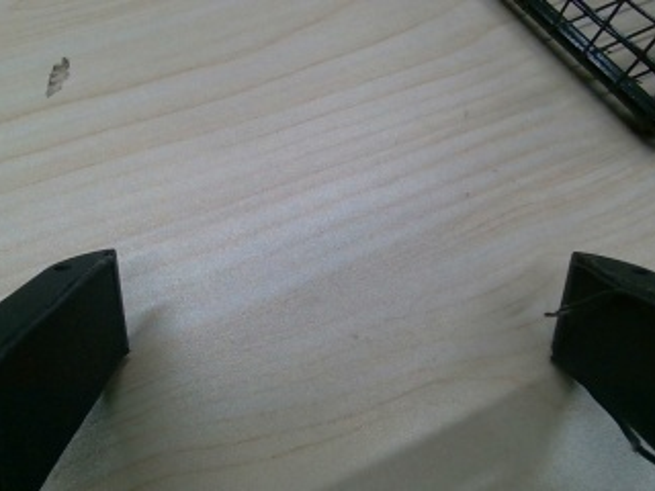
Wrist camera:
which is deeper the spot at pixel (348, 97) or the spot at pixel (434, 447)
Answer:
The spot at pixel (348, 97)
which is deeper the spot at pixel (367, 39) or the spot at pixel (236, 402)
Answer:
The spot at pixel (367, 39)
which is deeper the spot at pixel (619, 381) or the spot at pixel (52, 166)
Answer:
The spot at pixel (52, 166)
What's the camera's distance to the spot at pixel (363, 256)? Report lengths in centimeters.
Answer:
10.6 centimetres
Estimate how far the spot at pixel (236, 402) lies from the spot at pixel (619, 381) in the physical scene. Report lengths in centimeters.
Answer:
6.7 centimetres
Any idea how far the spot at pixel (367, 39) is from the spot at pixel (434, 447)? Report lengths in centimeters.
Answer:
11.6 centimetres
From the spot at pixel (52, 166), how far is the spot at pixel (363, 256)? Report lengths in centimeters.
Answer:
8.6 centimetres
